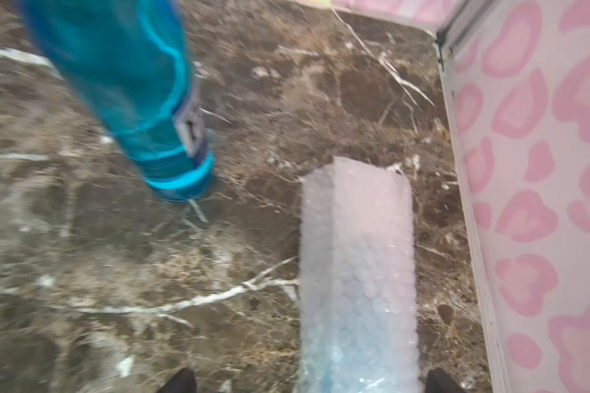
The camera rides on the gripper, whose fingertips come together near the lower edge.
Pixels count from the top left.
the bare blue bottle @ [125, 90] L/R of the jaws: left
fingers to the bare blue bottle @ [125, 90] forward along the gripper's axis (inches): 2
